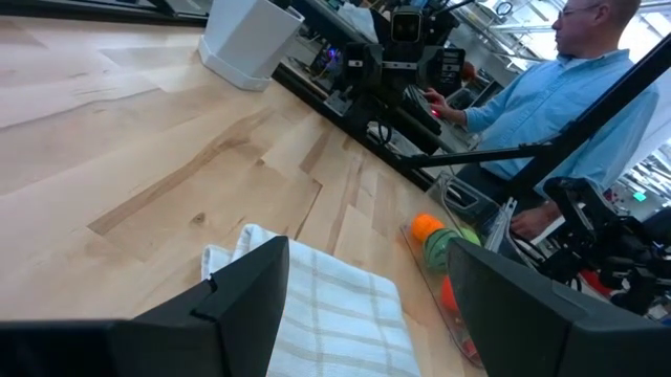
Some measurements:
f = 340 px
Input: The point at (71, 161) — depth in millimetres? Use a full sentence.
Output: The range from the camera to the point at (71, 161) is 214 mm.
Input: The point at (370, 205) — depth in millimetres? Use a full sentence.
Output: The range from the camera to the point at (370, 205) is 411 mm.
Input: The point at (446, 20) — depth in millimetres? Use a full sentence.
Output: The range from the camera to the point at (446, 20) is 489 mm.
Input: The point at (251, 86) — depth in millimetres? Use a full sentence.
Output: The range from the camera to the point at (251, 86) is 456 mm.
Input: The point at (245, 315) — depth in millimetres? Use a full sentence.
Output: The range from the camera to the point at (245, 315) is 70 mm.
